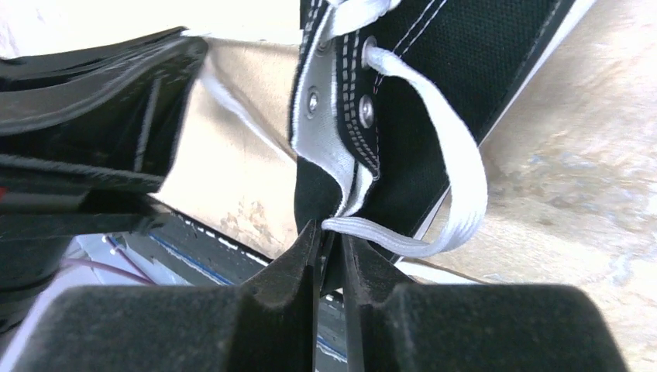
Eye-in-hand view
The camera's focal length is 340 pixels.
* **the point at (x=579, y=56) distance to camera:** 101 millimeters.
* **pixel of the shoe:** (x=434, y=70)
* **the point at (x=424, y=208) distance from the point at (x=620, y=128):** 68 millimeters.
